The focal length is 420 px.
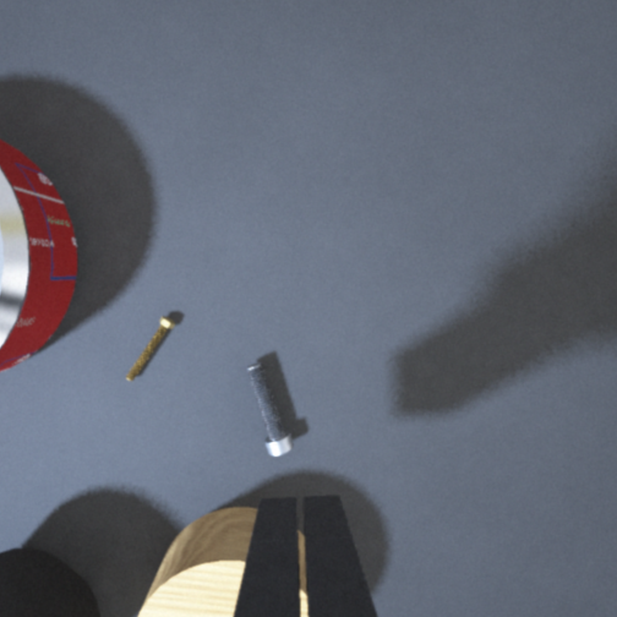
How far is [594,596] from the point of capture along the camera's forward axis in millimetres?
162

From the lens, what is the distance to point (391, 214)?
147mm

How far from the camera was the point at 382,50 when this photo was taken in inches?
5.57

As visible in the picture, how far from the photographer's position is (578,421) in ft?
0.511

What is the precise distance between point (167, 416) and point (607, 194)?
6.91 inches

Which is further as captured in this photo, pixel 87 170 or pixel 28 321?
pixel 87 170

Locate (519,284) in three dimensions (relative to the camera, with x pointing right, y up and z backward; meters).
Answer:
(0.075, 0.008, -0.151)

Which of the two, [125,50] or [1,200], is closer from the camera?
[1,200]

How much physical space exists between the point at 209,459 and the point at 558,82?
18.1 centimetres

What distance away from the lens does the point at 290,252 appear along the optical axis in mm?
146

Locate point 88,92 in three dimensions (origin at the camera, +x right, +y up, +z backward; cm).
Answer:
(-7.5, 7.3, -13.9)

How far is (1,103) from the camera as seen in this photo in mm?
138

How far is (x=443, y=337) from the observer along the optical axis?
151 mm

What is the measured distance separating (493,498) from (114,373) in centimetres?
14.7

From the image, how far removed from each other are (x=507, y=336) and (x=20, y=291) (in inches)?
6.17

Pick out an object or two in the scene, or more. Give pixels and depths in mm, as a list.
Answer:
- bolt (269, 411): 143 mm
- cylinder (203, 584): 126 mm

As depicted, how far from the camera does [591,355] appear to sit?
0.154 metres
